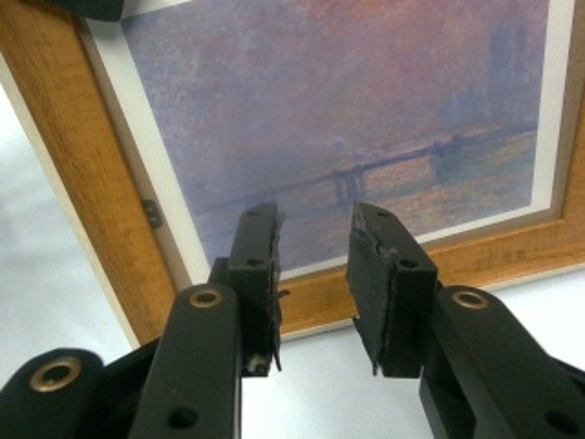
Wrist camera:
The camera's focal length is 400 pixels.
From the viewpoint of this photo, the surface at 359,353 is 0.201 metres away.
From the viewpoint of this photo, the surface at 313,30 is 0.146 metres away.
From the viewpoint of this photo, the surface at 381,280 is 0.081 metres away.
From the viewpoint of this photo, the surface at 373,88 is 0.159 metres away.
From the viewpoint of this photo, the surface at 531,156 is 0.184 metres away.
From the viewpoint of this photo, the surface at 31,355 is 0.211 metres away.
